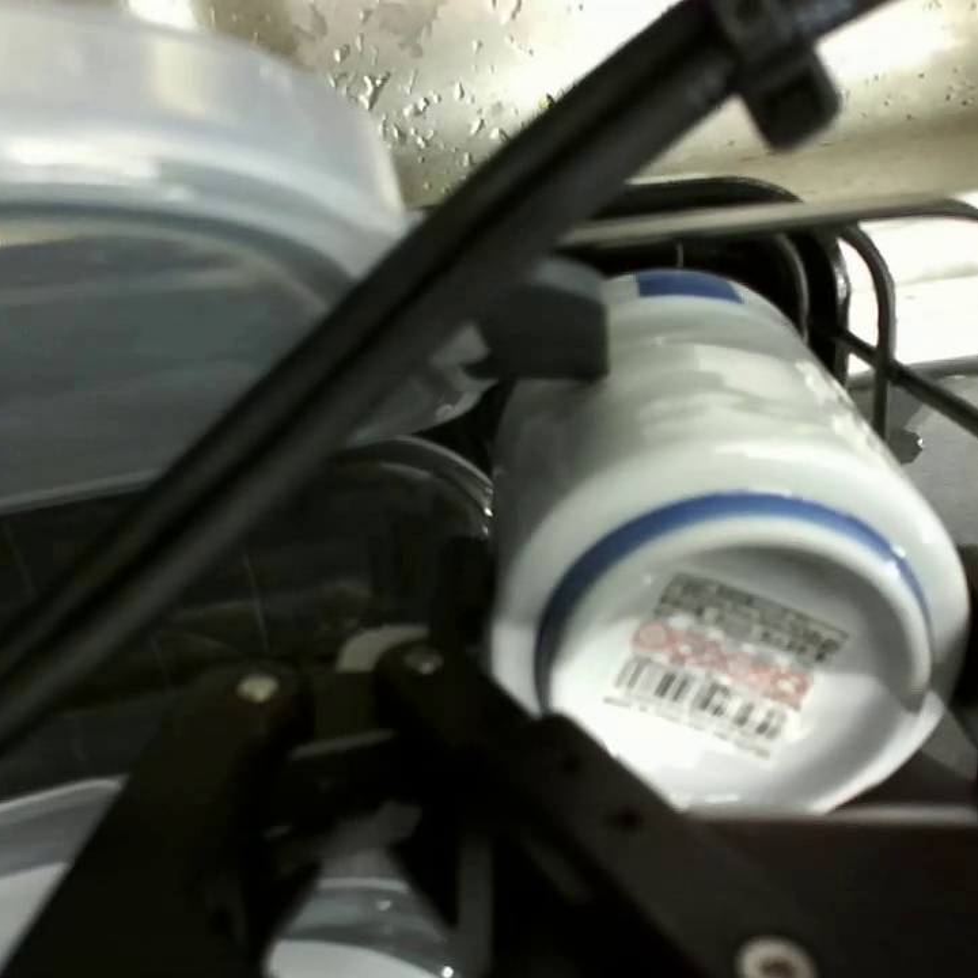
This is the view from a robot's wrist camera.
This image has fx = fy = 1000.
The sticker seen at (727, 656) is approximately 2.7 centimeters in width.
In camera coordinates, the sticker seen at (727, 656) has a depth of 14.3 centimeters.
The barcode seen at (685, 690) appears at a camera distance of 14.5 centimeters.
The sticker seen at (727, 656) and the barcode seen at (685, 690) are 0.8 centimeters apart.
